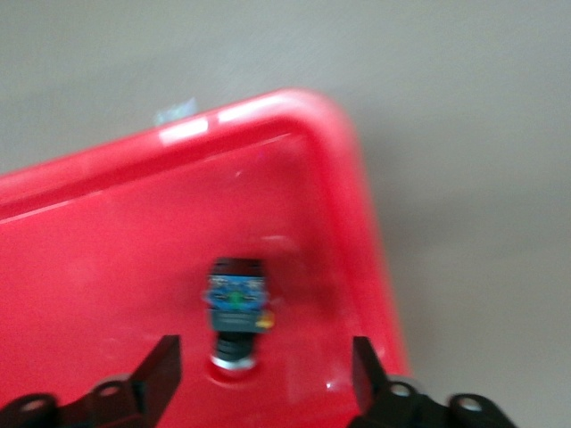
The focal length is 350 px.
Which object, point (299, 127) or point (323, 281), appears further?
point (323, 281)

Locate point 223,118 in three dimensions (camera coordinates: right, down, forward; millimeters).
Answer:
(-36, -56, 194)

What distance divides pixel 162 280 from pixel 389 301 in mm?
164

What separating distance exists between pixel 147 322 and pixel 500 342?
27.3cm

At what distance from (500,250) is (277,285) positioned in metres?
0.164

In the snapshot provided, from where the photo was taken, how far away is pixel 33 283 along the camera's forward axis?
0.764 ft

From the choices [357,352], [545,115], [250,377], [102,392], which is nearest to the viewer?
[102,392]

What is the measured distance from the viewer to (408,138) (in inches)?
8.73

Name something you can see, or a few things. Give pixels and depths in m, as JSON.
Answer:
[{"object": "tray", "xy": [108, 259], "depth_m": 0.231}]

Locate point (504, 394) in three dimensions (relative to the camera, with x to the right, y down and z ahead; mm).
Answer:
(183, 149, 290)

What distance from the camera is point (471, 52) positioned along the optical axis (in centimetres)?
20.9

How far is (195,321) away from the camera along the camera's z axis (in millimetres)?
251

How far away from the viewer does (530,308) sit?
26.6 centimetres

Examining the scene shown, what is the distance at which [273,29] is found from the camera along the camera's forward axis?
19.8 cm

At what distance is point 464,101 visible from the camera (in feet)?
0.712

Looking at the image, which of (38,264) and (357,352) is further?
(38,264)

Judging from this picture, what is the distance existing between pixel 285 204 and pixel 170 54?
11.3 cm

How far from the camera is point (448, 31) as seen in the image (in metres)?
0.204
